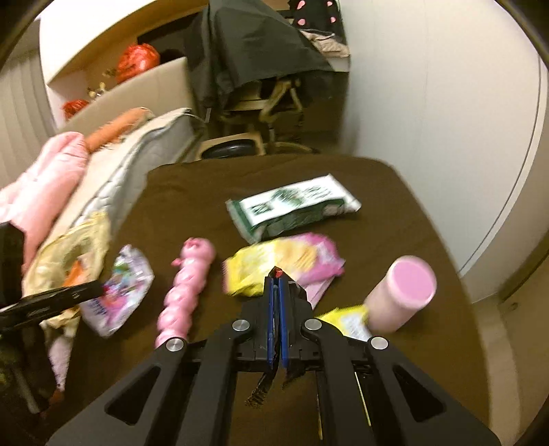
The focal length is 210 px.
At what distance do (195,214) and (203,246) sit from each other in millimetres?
101

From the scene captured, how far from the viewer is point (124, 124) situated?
0.831 metres

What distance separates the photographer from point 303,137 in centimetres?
156.8

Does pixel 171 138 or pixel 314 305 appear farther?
pixel 171 138

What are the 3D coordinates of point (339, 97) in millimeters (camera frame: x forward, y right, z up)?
(1233, 452, 931)

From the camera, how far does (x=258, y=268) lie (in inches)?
8.69

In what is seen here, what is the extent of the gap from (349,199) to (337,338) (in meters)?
0.248

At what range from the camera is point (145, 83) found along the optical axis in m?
0.883

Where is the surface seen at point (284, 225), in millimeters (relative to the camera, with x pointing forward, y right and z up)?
(274, 13, 6)

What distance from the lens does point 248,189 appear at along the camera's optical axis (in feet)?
1.141

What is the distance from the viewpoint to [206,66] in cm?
74.2

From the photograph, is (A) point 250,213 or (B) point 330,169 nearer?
(A) point 250,213

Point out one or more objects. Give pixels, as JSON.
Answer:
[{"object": "thin dark wrapper", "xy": [262, 388]}]

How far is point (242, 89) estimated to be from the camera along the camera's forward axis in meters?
0.878

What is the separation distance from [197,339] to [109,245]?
23.1cm

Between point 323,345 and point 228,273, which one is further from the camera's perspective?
point 228,273

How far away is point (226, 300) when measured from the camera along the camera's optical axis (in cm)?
21.5

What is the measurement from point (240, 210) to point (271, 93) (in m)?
0.895
